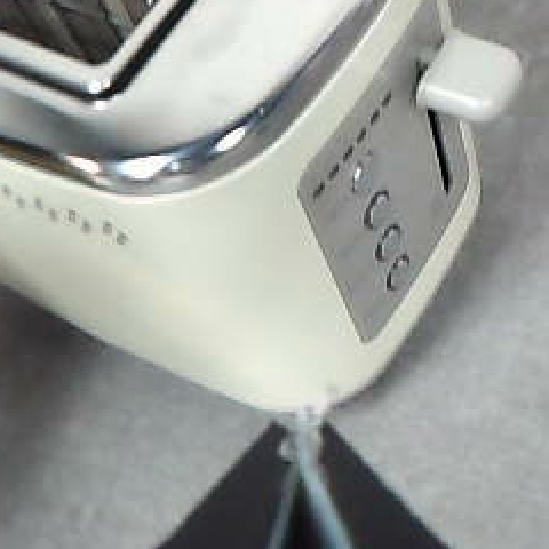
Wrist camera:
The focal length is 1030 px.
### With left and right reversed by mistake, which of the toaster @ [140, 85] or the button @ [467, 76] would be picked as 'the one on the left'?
The button

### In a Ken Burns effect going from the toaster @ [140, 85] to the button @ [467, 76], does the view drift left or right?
Right

